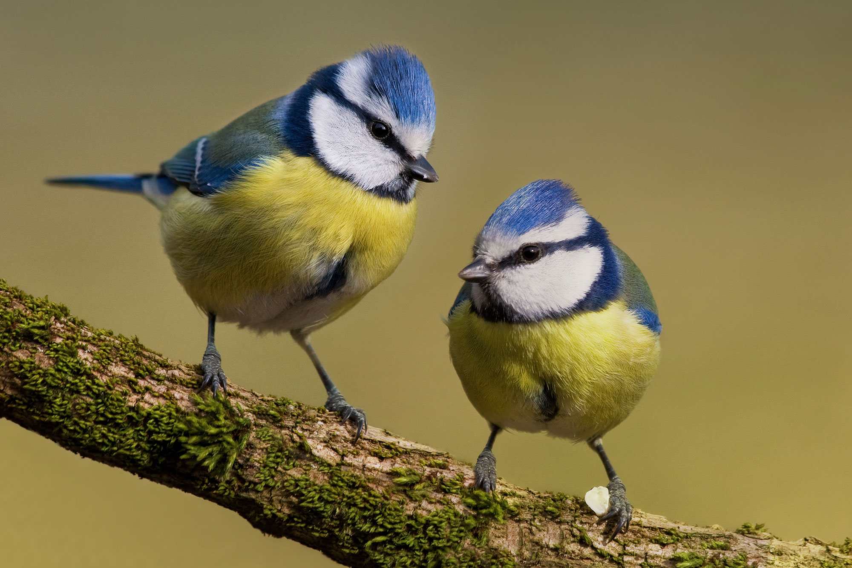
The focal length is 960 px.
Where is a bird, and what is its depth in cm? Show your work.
Location: (295, 202)
Edge pixels: (200, 308), (425, 69)
Span in the image = √((425 − 200)² + (308 − 69)²) = 328 px
Physical span ≈ 7.0 cm
Depth = focal length × physical span ÷ span in the image = 960 × 7.0 ÷ 328 = 20.5 cm
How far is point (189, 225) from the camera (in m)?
0.213
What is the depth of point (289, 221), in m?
0.200
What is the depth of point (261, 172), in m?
0.204
